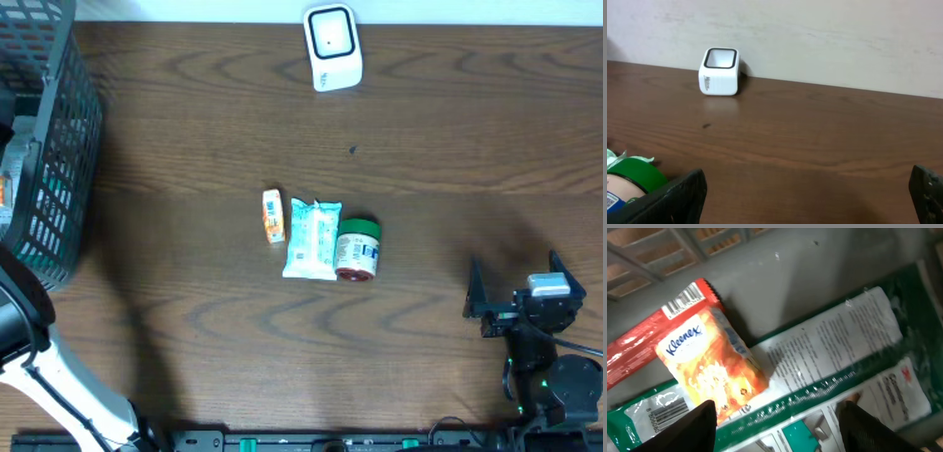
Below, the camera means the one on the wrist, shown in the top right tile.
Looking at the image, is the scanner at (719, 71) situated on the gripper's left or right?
left
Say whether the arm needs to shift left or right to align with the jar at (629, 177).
left
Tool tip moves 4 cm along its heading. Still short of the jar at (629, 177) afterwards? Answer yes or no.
yes
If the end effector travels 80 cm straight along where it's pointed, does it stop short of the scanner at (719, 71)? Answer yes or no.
no
